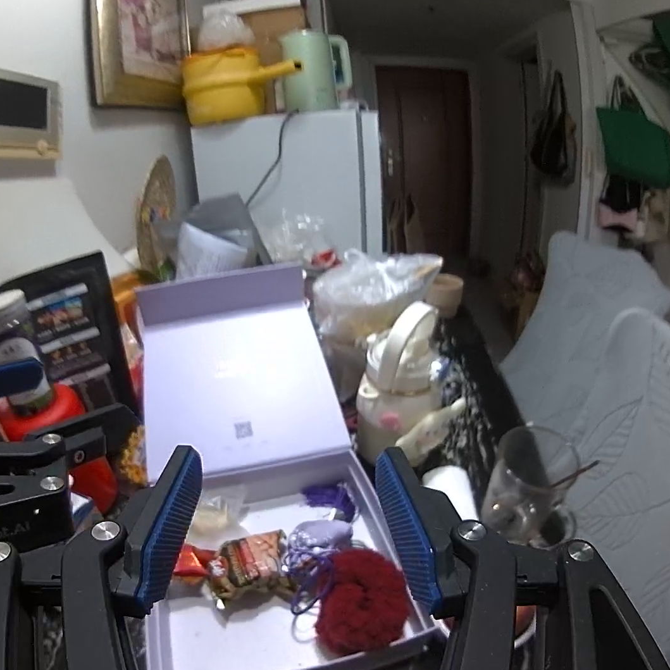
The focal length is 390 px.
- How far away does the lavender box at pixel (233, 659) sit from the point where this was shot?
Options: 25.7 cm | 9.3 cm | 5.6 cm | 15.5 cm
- 25.7 cm
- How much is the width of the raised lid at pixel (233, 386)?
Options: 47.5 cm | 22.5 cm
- 22.5 cm
